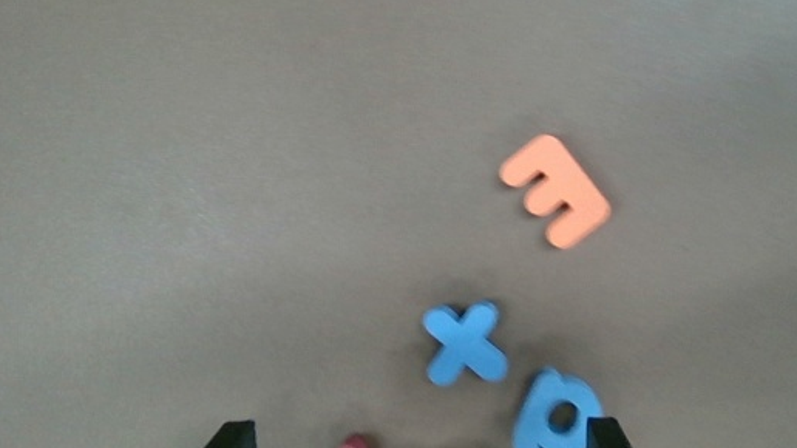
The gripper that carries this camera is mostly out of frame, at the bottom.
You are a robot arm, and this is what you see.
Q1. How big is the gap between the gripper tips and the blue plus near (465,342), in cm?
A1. About 3.4 cm

